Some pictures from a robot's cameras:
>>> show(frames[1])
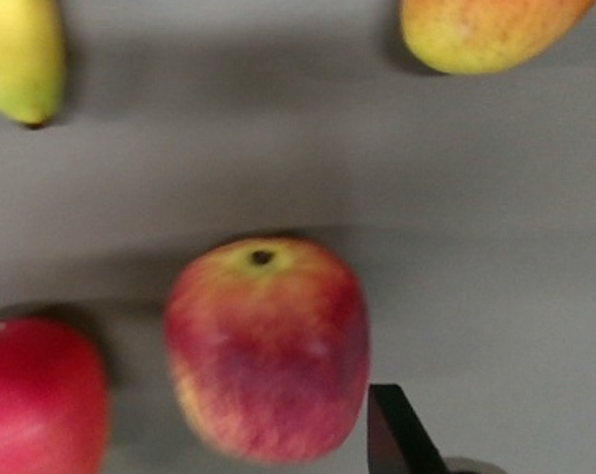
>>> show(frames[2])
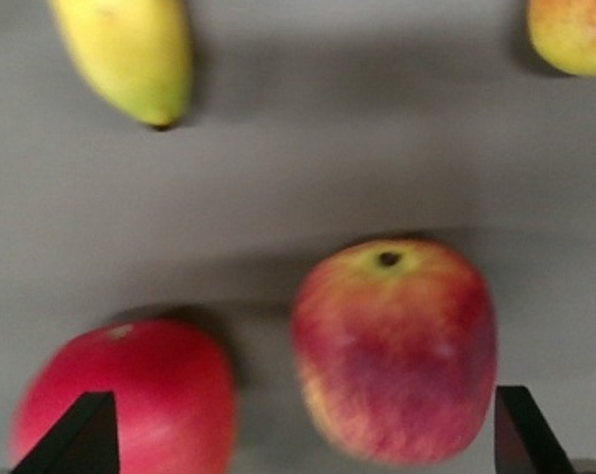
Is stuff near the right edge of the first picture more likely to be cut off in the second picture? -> yes
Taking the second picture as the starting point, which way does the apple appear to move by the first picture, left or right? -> left
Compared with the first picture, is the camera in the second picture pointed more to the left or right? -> left
